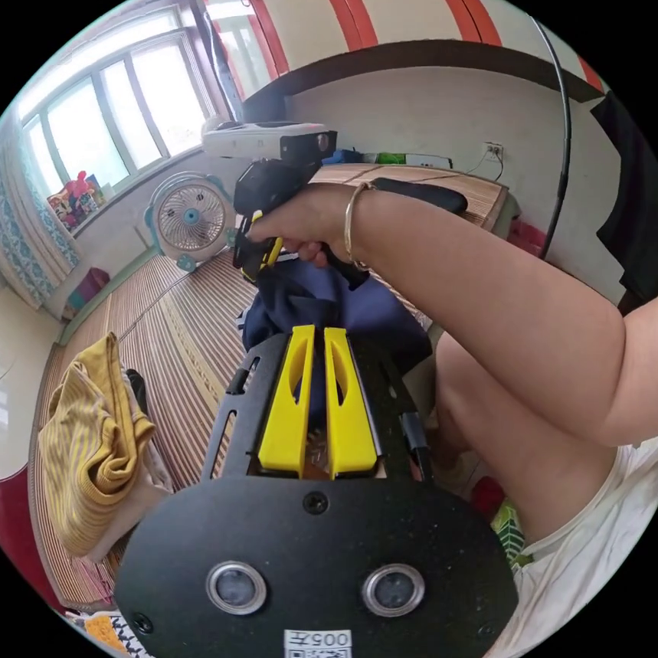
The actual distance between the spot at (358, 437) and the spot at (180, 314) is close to 24 inches.
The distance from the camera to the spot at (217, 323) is 17 inches.
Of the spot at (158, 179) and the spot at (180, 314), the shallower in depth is the spot at (180, 314).
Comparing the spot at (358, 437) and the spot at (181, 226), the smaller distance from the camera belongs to the spot at (358, 437).
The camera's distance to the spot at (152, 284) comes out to 28 inches.
